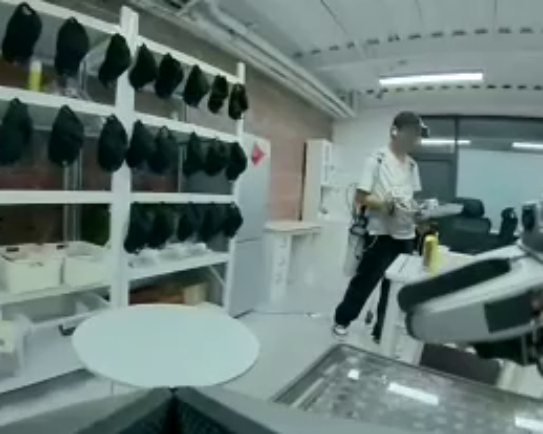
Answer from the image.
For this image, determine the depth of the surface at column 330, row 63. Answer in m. 3.77
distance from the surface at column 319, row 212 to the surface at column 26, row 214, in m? 3.81
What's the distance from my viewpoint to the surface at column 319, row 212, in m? 4.66
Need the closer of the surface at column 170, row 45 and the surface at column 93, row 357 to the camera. surface at column 93, row 357
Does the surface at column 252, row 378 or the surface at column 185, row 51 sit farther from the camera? surface at column 185, row 51
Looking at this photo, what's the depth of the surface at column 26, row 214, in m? 1.50
